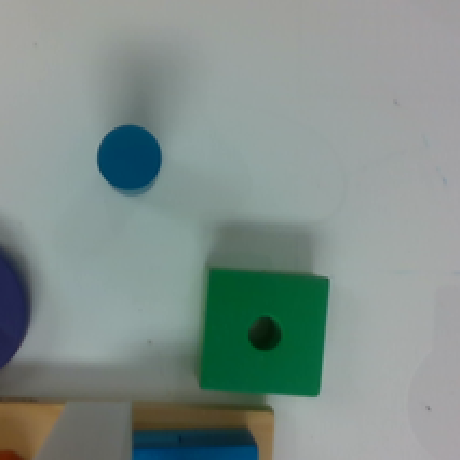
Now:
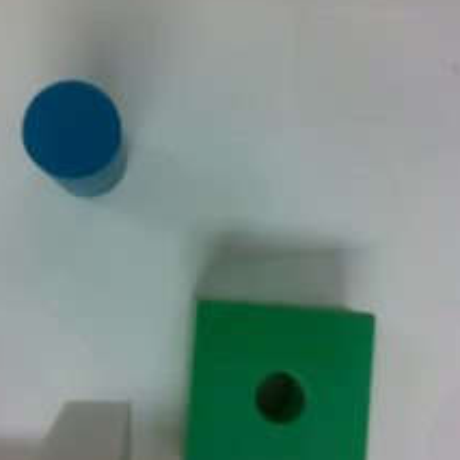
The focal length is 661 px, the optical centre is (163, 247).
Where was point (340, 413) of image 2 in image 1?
[304, 343]
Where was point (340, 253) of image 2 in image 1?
[309, 234]
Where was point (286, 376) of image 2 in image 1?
[269, 319]
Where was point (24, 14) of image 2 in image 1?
[86, 65]
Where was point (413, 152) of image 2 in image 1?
[362, 162]
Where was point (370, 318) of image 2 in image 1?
[326, 281]
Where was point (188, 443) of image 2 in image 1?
[203, 363]
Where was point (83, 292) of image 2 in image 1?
[128, 262]
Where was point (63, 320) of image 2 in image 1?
[115, 281]
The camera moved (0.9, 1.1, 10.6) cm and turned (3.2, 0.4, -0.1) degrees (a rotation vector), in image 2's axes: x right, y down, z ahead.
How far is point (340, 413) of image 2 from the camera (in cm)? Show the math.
Same point in image 1: (304, 343)
Lens distortion: small
With the camera's turn undone = (304, 343) rotated by (-3.2, -0.4, 0.1) degrees = (300, 381)
Parallax in x = 300 - 340 = -40 px
Pixels from centre = 300 - 163 = 137 px
Depth = (focal length · move right - pixels from centre · move ahead) / parallax = (661 · 0.9 - 137 · 10.6) / (-40) = (594.9 - 1452.2) / (-40) = -857.3 / (-40) = 21.4 cm
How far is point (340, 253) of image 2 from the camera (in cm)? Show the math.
Same point in image 1: (309, 234)
Lens distortion: small
With the camera's turn undone = (309, 234) rotated by (-3.2, -0.4, 0.1) degrees = (304, 271)
Parallax in x = 304 - 340 = -36 px
Pixels from centre = 304 - 163 = 141 px
Depth = (focal length · move right - pixels from centre · move ahead) / parallax = (661 · 0.9 - 141 · 10.6) / (-36) = (594.9 - 1494.6) / (-36) = -899.7 / (-36) = 25.0 cm
